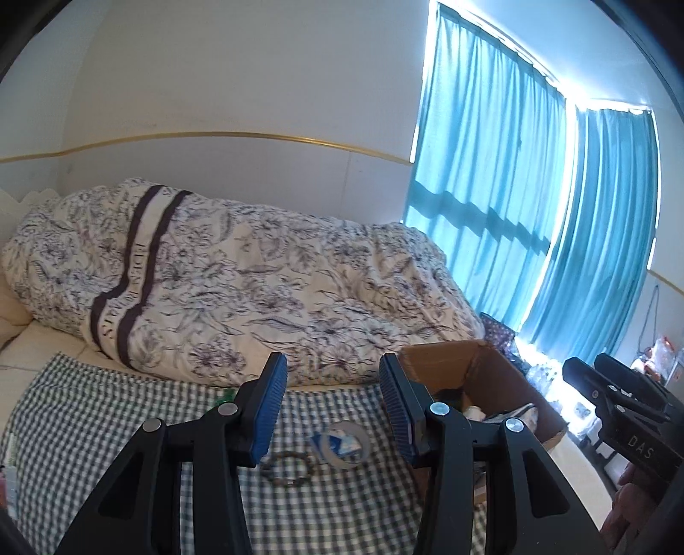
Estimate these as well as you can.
Less than 66 centimeters between the lens and the surface at (173, 372)? (yes/no) yes
how far away is the surface at (355, 356) from the camera in this shot
Use cm. 54.5 centimeters
If I'm looking through this camera, how far away is the surface at (183, 128), in cm? 91.8 centimeters
